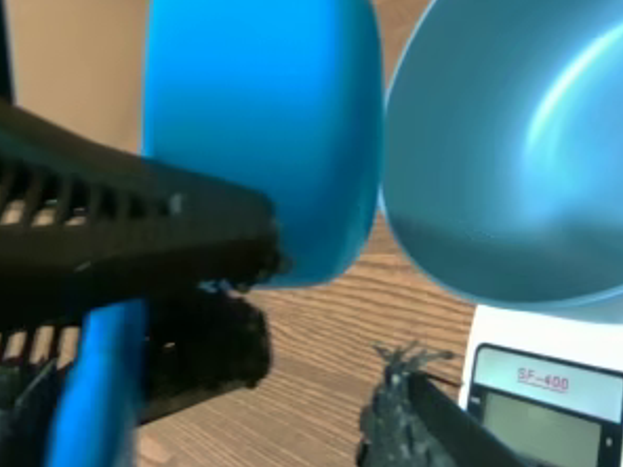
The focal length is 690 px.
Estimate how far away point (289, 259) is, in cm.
12.5
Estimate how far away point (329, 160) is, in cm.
11.8
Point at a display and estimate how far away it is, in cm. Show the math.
Position in the image: (550, 438)
Opposite edges: (485, 420), (598, 454)
Size in pixels = sqrt((598 - 485)^2 + (454 - 420)^2) = 118 px
True size: about 4.5 cm
Distance from the camera = focal length * true size / size in pixels = 690 * 4.5 / 118 = 26.3 cm
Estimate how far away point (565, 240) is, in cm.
26.2
